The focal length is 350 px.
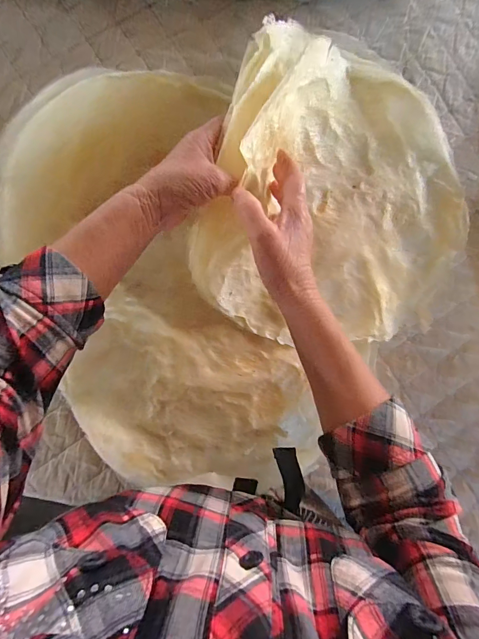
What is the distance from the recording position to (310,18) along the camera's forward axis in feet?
1.460

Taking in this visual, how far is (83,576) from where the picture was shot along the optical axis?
0.184m

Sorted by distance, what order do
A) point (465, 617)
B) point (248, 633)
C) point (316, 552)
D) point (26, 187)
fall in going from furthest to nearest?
point (26, 187) → point (316, 552) → point (465, 617) → point (248, 633)

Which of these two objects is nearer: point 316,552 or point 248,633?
point 248,633

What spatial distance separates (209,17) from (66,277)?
0.397 m

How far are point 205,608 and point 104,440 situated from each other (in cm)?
26.8

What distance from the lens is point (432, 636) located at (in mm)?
173

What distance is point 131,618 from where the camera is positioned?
0.168 metres

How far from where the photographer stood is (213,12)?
1.408 feet

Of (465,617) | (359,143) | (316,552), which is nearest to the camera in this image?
(465,617)

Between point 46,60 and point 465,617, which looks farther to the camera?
point 46,60

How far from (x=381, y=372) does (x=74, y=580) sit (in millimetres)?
387

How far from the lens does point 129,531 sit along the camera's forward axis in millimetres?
235

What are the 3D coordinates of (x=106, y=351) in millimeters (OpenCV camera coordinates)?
(-157, 37, 417)

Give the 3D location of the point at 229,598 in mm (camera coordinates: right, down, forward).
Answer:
(-5, 147, 189)

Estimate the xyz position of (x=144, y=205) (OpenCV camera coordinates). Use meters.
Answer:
(-0.081, -0.099, 0.297)

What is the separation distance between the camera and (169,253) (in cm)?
43.3

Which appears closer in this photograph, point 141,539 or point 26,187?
point 141,539

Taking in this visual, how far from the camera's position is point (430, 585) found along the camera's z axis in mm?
220

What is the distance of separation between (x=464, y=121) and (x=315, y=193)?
9.16 inches

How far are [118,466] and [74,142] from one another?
0.379m

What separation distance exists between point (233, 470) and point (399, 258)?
1.139 ft

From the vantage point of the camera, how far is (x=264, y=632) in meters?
0.173
